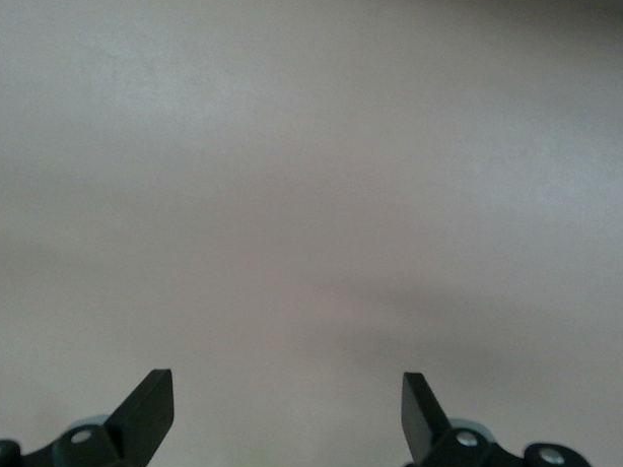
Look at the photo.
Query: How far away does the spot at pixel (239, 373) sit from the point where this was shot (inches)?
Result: That's 23.8 inches.
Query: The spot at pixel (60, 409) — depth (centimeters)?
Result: Roughly 61.3 centimeters.
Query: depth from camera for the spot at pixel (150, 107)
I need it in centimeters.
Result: It's about 54.2 centimeters away.
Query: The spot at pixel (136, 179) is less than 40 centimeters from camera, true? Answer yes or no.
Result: No
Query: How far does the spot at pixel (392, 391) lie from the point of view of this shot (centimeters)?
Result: Roughly 61.1 centimeters.
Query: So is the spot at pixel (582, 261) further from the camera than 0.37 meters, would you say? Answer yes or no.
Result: Yes
